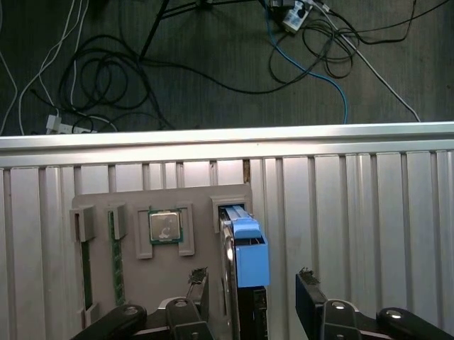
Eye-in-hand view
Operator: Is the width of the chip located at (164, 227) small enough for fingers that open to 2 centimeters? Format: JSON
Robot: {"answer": false}
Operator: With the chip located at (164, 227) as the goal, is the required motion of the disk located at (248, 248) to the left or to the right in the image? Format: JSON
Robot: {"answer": "left"}
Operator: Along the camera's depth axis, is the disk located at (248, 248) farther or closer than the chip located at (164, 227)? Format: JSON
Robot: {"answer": "closer"}
